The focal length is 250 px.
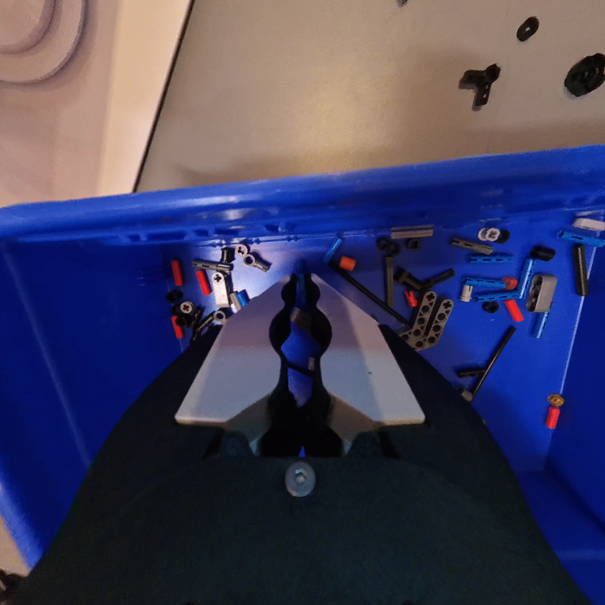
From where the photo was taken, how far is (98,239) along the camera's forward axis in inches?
4.30

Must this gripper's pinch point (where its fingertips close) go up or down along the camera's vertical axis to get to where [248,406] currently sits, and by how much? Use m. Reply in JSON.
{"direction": "down", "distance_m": 0.042}

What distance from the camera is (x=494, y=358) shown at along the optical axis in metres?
0.169

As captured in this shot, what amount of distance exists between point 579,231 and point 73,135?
0.296m

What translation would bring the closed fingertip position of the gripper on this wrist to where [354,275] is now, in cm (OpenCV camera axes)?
(3.3, -0.2, 1.0)

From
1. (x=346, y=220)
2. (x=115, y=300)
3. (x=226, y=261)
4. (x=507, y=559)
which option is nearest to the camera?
(x=507, y=559)

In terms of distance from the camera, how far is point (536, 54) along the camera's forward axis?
128 millimetres

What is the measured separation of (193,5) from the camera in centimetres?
12.8

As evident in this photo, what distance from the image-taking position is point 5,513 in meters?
0.085

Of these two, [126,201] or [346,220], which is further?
[346,220]

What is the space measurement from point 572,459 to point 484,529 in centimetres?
21.1

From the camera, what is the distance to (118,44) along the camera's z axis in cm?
13.0

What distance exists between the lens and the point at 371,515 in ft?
0.146

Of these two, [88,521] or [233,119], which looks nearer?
[88,521]

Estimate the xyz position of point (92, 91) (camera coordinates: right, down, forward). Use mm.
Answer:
(-113, -113, 136)

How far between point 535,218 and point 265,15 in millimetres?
181

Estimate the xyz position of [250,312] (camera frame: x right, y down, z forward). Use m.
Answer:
(-0.021, 0.004, 0.101)

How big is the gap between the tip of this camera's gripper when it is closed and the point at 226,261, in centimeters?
4.8

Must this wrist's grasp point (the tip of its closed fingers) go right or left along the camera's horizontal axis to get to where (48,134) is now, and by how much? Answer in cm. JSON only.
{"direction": "left", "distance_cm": 14.3}

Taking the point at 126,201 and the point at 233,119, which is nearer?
the point at 126,201

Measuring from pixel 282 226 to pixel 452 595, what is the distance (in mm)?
90

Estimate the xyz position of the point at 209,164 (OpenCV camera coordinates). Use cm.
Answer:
(-5.4, -8.0, 14.8)

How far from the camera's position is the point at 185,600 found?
0.036m

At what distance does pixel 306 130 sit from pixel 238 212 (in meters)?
0.109

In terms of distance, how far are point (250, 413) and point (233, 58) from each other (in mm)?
172

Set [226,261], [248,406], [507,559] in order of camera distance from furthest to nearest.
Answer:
[226,261]
[248,406]
[507,559]

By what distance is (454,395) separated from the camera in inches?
2.73
